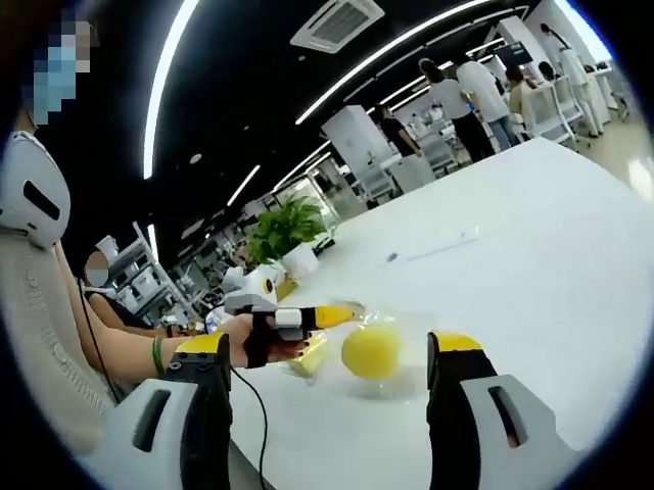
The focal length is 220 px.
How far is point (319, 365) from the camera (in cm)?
37.2
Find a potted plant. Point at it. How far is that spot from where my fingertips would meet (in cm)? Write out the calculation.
Where the fingertips would meet: pixel (346, 329), depth ≈ 12.8 cm
Potted plant: pixel (284, 232), depth ≈ 84.5 cm
Ahead = object depth − fingertip depth = 84.5 − 12.8 = 71.7 cm
Right of the fingertips ≈ -18.4 cm
Down from the fingertips ≈ -9.2 cm
Total distance = √(ahead² + right² + down²) = √(71.7² + (-18.4)² + (-9.2)²) = 74.6 cm
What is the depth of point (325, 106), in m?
4.43
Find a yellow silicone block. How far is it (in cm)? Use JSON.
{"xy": [371, 349], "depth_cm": 23.0}
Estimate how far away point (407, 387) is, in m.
0.23
